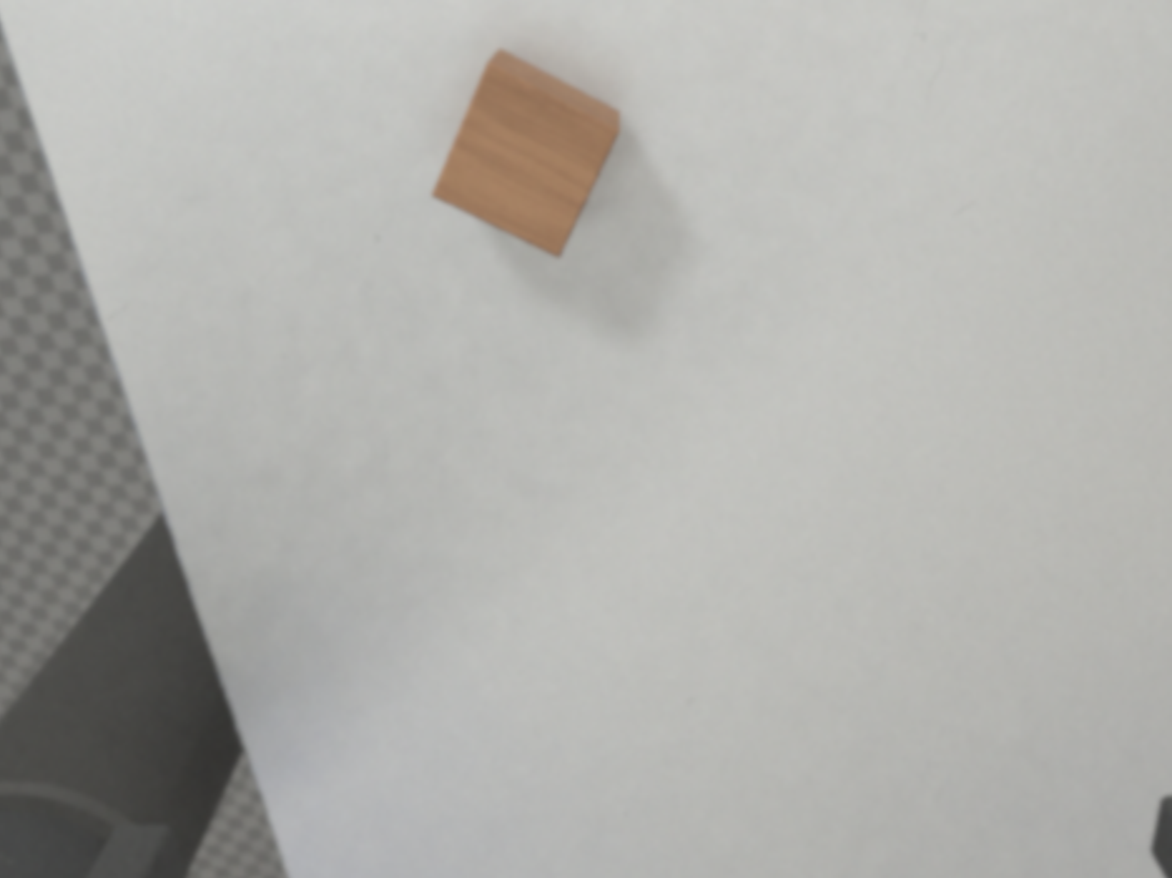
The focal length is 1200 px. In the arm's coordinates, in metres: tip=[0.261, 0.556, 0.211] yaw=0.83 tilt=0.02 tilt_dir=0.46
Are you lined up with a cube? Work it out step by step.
Cube: at (528, 154)
Going straight down, the gripper lands at: (637, 234)
Error right in the picture ~ -0.027 m
Error up in the picture ~ 0.030 m
Picture right, in the arm's axes = (cos(yaw), sin(yaw)) = (cos(0.83), sin(0.83)) = (0.675, 0.738)
Picture up, in the arm's axes = (-sin(yaw), cos(yaw)) = (-0.738, 0.675)
Move = error right * picture right + error up * picture up = -0.027 * (0.675, 0.738) + 0.030 * (-0.738, 0.675) = (-0.040, 0.000) m
New position = tip + move = (0.261, 0.556) + (-0.040, 0.000) = (0.221, 0.556) m
Distance to move = sqrt((-0.040)**2 + 0.000**2) = 0.040 m
Lined up (within 0.02 m)? 0.040 >= 0.02, so no
